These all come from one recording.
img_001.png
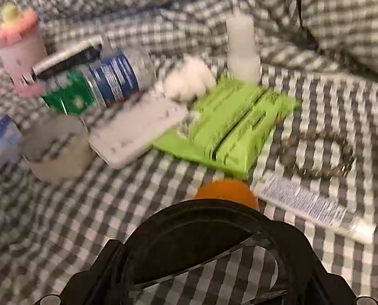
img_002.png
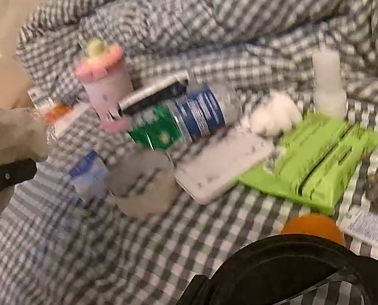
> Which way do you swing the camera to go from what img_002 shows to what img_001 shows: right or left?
right
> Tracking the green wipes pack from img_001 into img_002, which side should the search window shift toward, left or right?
right
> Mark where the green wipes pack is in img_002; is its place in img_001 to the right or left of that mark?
left
